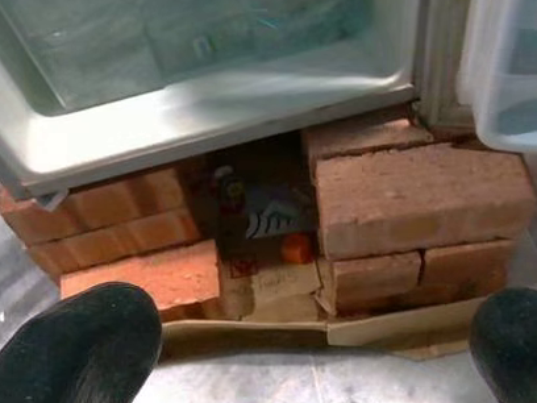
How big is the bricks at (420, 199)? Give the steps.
True size ≈ 21.0 cm
Edge pixels: (319, 211), (532, 186)
Size in the image = sqrt((532 - 319)^2 + (211 - 186)^2) = 214 px
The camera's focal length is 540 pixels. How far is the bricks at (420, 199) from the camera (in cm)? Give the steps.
Distance = focal length * true size / size in the image = 540 * 21.0 / 214 = 53.0 cm
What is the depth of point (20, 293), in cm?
79.4
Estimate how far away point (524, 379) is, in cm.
8.3
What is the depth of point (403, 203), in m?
0.533
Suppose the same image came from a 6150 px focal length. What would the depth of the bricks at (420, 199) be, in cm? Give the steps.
Distance = focal length * true size / size in the image = 6150 * 21.0 / 214 = 603.5 cm
